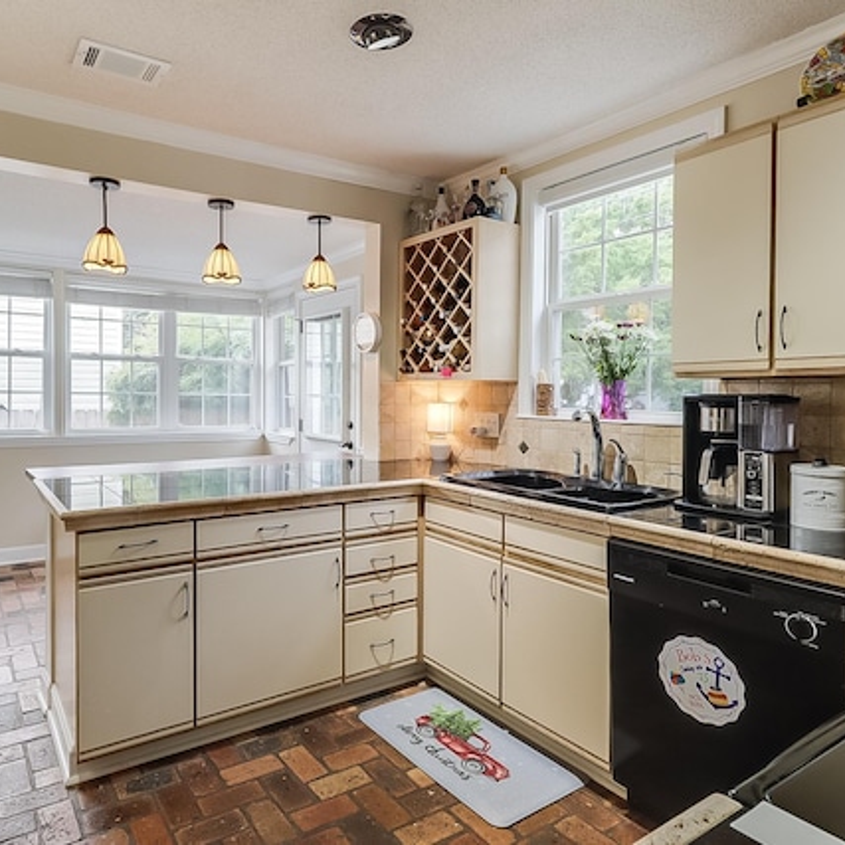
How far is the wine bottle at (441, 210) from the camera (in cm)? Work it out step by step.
Edges: (441, 185), (441, 227)
True span ~ 21.3 cm
Apparent span = 227 - 185 = 42 px
Focal length ~ 640 px
Depth = focal length * true span / apparent span = 640 * 21.3 / 42 = 324.6 cm
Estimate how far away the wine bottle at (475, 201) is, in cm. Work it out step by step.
Edges: (475, 178), (475, 217)
True span ~ 18.9 cm
Apparent span = 217 - 178 = 39 px
Depth = focal length * true span / apparent span = 640 * 18.9 / 39 = 310.2 cm
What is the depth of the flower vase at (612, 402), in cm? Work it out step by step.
Edges: (613, 380), (614, 420)
True span ~ 16.8 cm
Apparent span = sqrt((614 - 613)**2 + (420 - 380)**2) = 40 px
Depth = focal length * true span / apparent span = 640 * 16.8 / 40 = 268.8 cm
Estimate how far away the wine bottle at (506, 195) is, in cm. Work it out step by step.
Edges: (501, 167), (513, 223)
True span ~ 27.8 cm
Apparent span = sqrt((513 - 501)**2 + (223 - 167)**2) = 57 px
Depth = focal length * true span / apparent span = 640 * 27.8 / 57 = 312.1 cm
